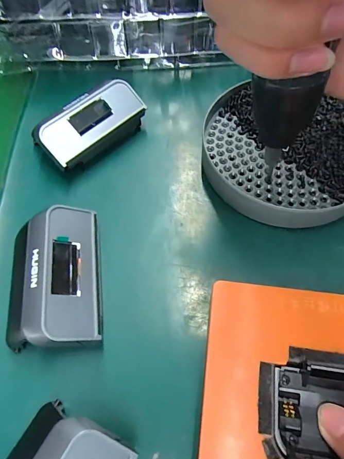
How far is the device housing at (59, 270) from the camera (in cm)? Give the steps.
Edges: (54, 205), (54, 346)
True size ~ 7.3 cm
Size in the image = 346 - 205 = 141 px
Focal length ~ 330 px
Depth = focal length * true size / size in the image = 330 * 7.3 / 141 = 17.1 cm
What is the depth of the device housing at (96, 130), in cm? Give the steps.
Edges: (45, 152), (137, 93)
True size ~ 7.5 cm
Size in the image = sqrt((137 - 45)**2 + (152 - 93)**2) = 109 px
Depth = focal length * true size / size in the image = 330 * 7.5 / 109 = 22.7 cm
